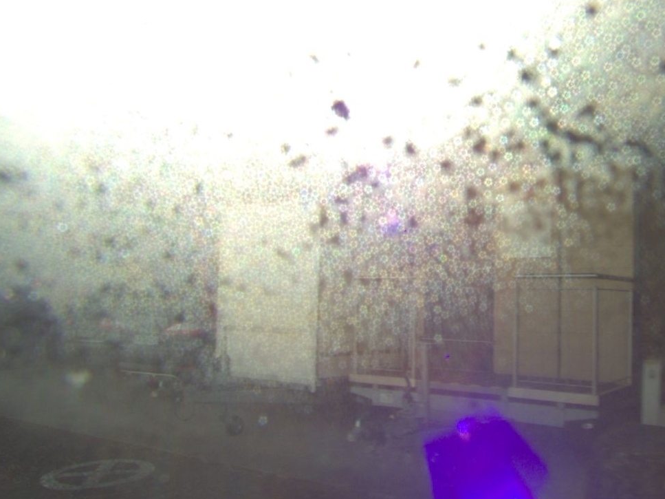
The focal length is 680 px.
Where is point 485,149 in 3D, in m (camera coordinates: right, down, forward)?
(1.60, -0.99, 6.87)

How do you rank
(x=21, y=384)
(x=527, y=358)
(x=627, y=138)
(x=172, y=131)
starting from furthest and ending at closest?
(x=172, y=131) > (x=21, y=384) > (x=527, y=358) > (x=627, y=138)

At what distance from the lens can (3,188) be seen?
25661 millimetres

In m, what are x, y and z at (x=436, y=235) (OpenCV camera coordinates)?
(1.14, -0.14, 7.24)

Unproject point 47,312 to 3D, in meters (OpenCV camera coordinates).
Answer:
(-5.45, 1.19, 13.87)

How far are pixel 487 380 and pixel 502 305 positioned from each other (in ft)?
2.93

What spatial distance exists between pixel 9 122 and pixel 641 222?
14456mm

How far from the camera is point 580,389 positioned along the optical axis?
5393 millimetres

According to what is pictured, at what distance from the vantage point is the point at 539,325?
6.33m

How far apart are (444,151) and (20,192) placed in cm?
2242

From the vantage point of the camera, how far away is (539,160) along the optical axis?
254 inches

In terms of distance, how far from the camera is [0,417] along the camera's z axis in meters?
8.17

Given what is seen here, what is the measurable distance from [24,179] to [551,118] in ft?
69.7

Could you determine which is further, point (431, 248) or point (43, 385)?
point (43, 385)

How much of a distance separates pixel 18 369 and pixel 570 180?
10.7 meters

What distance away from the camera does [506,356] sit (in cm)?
653

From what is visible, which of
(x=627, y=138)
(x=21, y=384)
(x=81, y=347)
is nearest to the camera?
(x=627, y=138)

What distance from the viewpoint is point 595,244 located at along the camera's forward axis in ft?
19.7

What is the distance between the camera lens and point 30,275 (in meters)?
13.7

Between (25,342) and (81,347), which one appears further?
(25,342)

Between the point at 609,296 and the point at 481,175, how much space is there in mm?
1792

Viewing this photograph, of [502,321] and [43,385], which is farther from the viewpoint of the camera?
[43,385]

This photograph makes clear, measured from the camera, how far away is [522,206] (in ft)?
21.4
